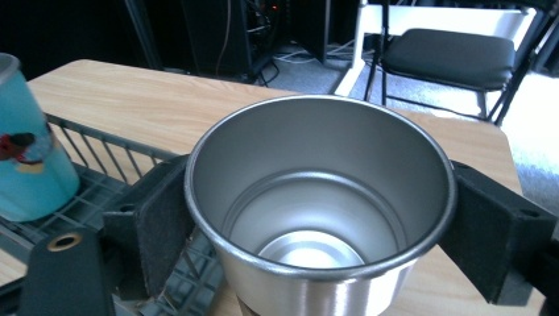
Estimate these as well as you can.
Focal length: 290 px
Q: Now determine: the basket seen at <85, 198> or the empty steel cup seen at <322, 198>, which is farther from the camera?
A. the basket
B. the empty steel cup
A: A
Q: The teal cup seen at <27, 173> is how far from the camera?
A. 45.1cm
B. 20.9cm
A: B
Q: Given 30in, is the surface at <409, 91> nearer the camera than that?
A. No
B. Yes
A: A
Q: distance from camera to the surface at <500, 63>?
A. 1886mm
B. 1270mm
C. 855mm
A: C
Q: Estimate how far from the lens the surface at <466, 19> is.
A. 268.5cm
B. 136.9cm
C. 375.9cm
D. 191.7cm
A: B
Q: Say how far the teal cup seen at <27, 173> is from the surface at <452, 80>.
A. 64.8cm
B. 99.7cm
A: B
